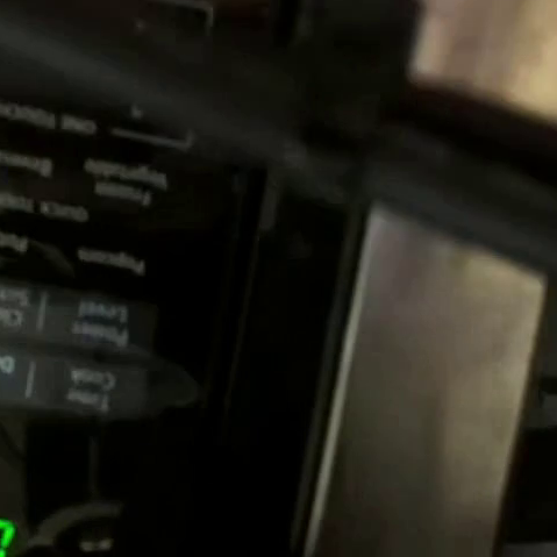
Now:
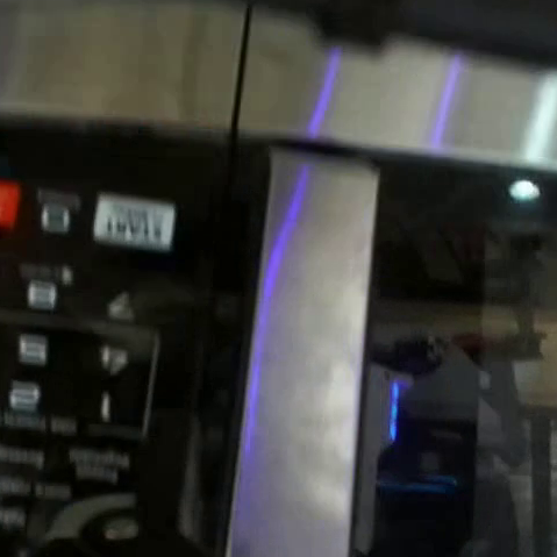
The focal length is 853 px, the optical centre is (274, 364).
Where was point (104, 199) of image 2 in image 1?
out of view
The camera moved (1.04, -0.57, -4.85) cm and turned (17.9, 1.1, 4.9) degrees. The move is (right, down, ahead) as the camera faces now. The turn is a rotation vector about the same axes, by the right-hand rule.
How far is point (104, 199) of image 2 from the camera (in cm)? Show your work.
In image 1: out of view, so can't triangulate
Depth by eye ≈ 22.4 cm
